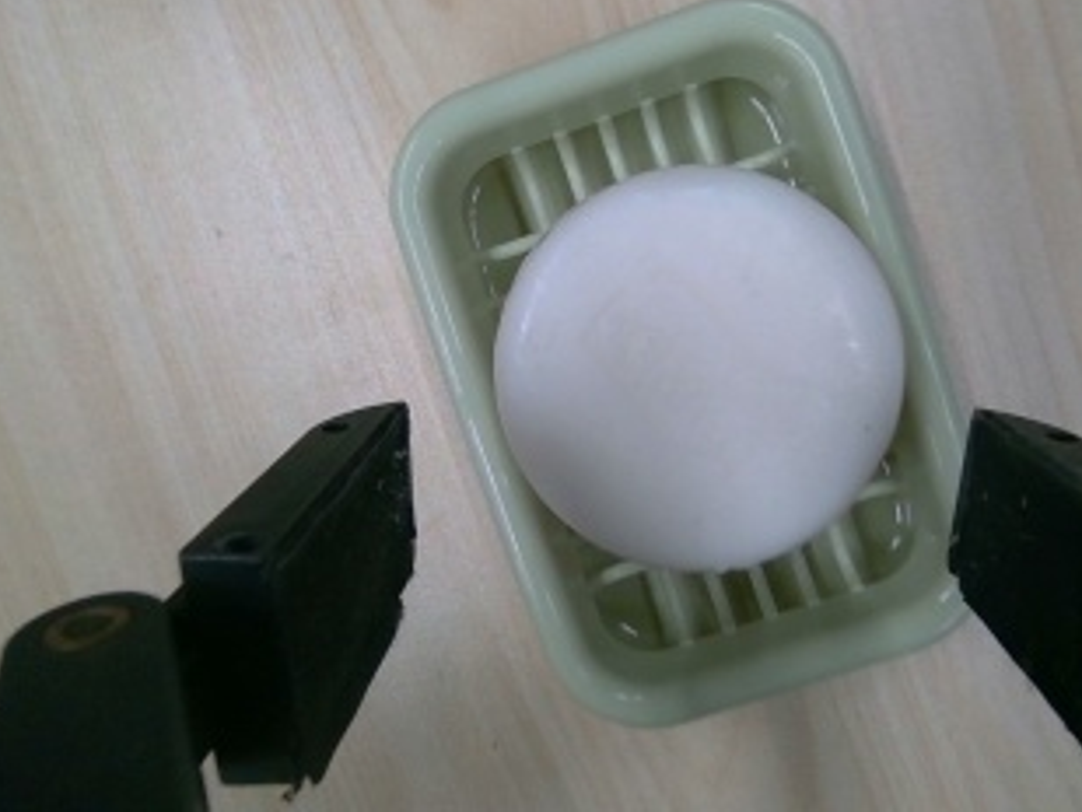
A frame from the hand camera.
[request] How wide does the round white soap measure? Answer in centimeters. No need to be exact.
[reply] Approximately 6 centimeters.
